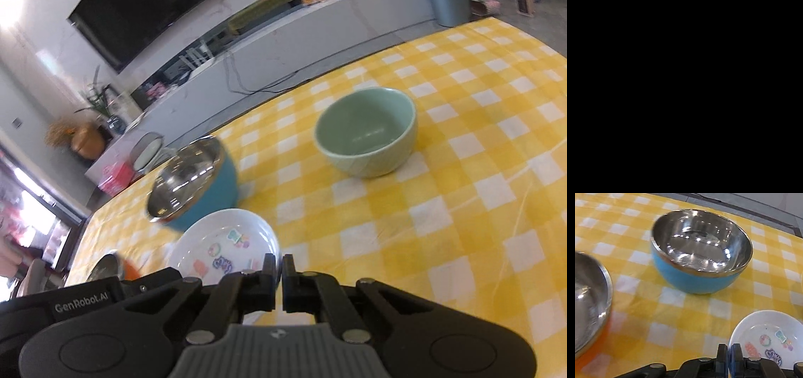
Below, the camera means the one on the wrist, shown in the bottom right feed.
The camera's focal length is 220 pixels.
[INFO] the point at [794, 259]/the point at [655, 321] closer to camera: the point at [655, 321]
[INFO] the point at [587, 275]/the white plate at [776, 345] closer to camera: the white plate at [776, 345]
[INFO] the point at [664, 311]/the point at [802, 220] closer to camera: the point at [664, 311]
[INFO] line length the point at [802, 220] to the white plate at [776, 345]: 158.6 centimeters
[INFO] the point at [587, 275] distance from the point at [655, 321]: 9.3 centimeters
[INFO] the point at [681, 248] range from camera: 28.5 centimeters
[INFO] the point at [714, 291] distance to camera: 26.2 centimeters
